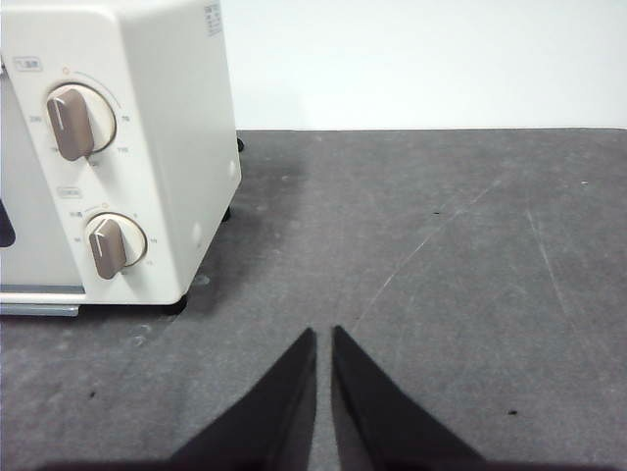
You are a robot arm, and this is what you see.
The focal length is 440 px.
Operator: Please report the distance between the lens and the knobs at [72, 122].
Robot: 21.7 centimetres
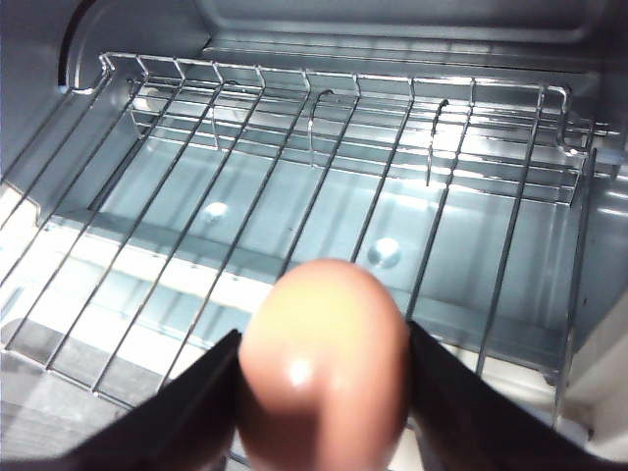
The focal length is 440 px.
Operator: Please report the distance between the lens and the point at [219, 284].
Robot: 20.8 centimetres
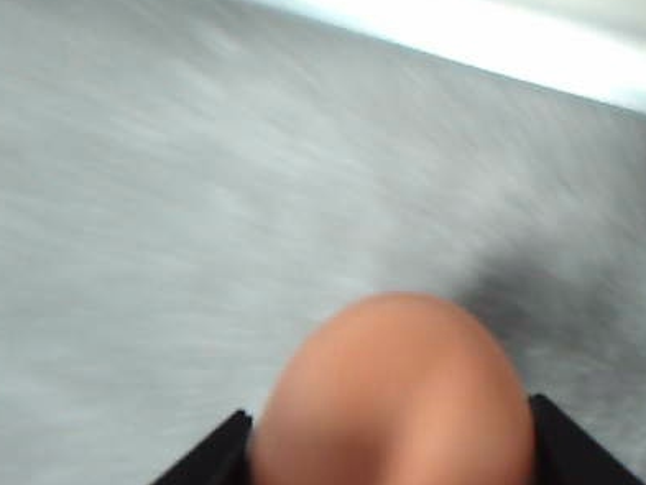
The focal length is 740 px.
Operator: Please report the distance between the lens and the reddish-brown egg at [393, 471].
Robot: 9.5 centimetres
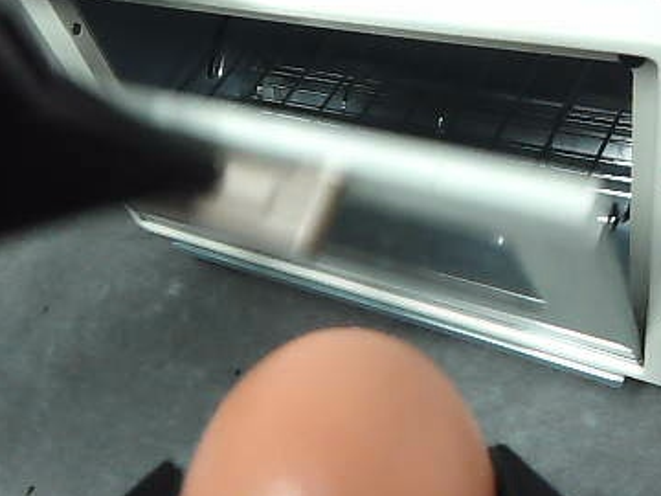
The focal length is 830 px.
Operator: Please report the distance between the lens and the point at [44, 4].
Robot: 36.3 centimetres
